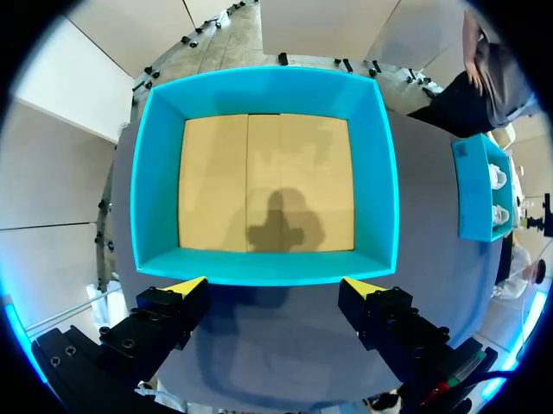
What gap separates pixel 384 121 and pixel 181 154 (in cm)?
38.0

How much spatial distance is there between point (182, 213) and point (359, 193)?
1.150 ft

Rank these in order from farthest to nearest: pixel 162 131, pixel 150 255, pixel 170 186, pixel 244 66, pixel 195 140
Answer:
pixel 244 66
pixel 195 140
pixel 170 186
pixel 162 131
pixel 150 255

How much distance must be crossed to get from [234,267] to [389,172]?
25.7 cm

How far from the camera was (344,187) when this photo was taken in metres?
0.34

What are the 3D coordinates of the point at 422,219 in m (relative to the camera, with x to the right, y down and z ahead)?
(0.365, 0.021, 0.346)

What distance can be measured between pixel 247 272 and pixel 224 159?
0.727ft

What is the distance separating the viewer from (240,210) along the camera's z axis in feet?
1.11

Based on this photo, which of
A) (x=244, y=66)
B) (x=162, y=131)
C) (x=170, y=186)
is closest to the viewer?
(x=162, y=131)

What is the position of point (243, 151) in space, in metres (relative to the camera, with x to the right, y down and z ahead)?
(-0.062, -0.117, 0.339)

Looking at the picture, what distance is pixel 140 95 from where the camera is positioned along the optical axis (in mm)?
1150

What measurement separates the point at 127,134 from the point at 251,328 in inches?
23.05

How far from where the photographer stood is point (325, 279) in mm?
204

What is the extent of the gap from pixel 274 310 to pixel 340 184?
29.5 cm

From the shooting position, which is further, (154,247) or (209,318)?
(209,318)

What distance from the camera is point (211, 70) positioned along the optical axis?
1142mm

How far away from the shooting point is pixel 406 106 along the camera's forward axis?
1.18m

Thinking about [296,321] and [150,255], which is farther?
[296,321]

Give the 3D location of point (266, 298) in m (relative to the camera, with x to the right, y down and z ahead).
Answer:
(-0.018, 0.180, 0.344)

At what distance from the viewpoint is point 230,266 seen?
0.825 feet

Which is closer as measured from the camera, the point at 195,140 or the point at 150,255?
the point at 150,255

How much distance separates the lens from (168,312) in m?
0.06

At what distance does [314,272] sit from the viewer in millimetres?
229
